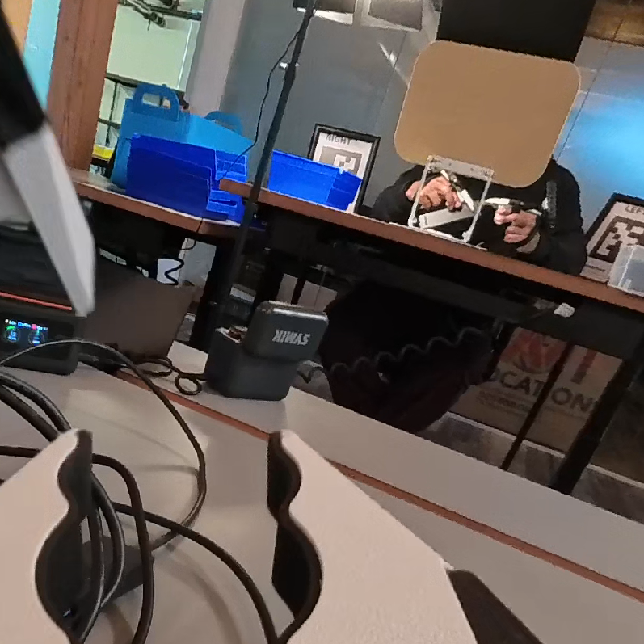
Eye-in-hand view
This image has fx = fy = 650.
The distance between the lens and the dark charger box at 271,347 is 56.3 cm.
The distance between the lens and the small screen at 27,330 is 46.9 cm.
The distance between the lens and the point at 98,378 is 51.3 cm.
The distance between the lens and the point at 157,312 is 64.5 cm.
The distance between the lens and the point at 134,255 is 270.7 cm.
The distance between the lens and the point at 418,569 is 9.3 cm.
